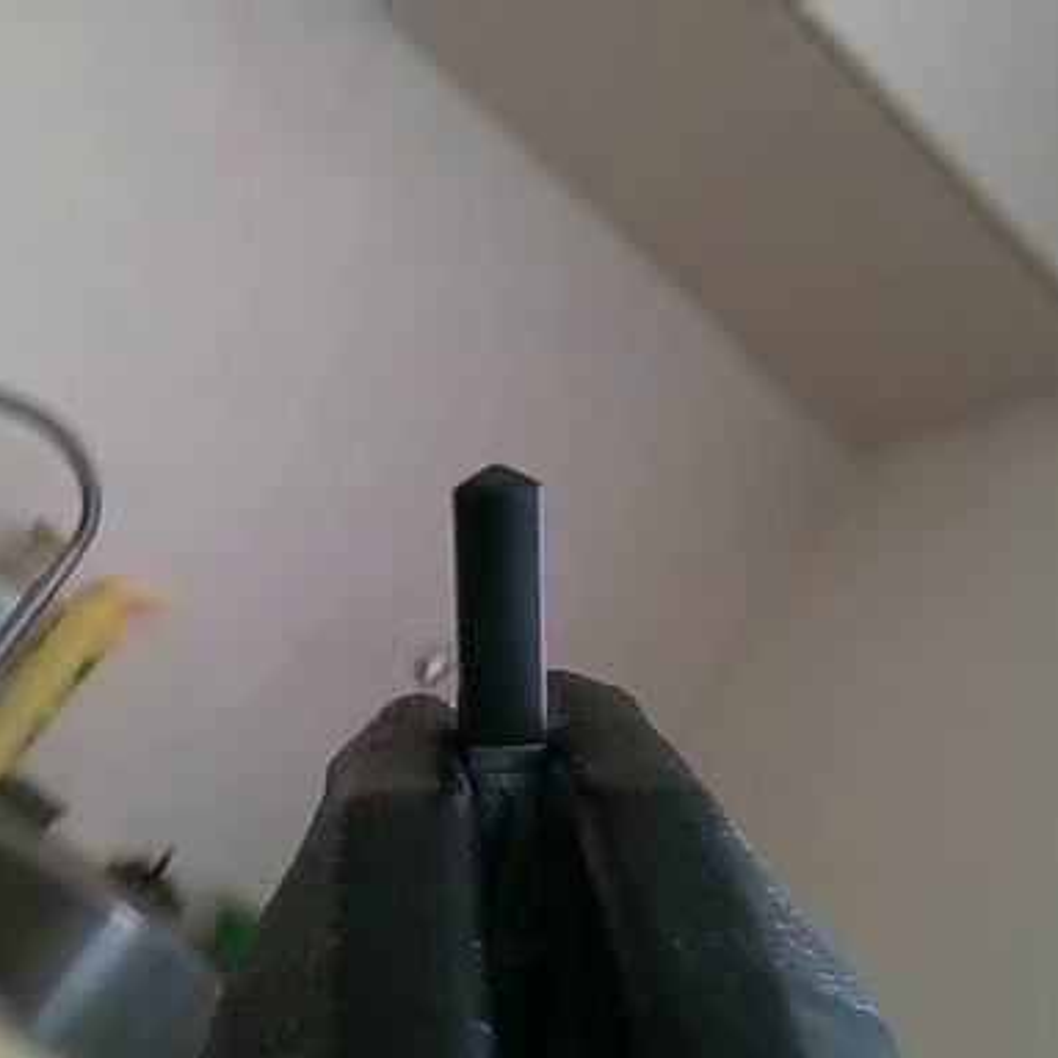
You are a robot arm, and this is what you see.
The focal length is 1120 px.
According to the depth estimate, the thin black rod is 0.084 m from the camera.
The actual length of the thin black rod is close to 0.021 m.
